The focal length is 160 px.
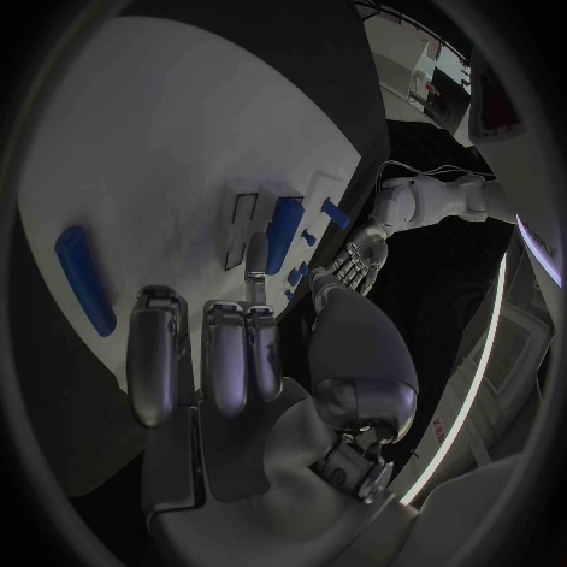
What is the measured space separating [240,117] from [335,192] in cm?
19.8

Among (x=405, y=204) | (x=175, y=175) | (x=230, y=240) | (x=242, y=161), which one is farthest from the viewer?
(x=405, y=204)

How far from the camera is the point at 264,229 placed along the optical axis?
0.127m

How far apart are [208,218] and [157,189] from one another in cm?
3.8

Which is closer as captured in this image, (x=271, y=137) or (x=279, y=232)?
(x=271, y=137)

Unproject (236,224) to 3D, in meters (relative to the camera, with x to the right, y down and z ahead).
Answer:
(-0.032, -0.032, 0.105)

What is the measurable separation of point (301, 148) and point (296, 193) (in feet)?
0.106

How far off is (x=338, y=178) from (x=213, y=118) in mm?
202

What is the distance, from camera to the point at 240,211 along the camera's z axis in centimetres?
10.0

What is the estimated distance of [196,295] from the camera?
0.125 m

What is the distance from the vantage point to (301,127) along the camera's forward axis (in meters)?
0.104

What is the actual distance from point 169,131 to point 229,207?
53mm

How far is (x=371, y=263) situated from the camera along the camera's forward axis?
0.342 m

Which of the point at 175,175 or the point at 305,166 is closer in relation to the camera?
the point at 175,175

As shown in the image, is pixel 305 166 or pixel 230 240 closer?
pixel 230 240

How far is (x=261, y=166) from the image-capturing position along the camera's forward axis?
102 millimetres

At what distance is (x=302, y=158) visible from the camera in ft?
0.423

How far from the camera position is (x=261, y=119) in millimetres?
78

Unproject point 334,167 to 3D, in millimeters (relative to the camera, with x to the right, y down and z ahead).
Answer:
(65, -119, 183)

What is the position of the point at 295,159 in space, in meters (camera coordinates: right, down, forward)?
(0.011, -0.085, 0.123)

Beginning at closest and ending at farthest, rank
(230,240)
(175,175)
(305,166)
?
1. (175,175)
2. (230,240)
3. (305,166)

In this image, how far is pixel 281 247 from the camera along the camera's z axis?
0.134 meters

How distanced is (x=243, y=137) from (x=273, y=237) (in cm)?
6.5
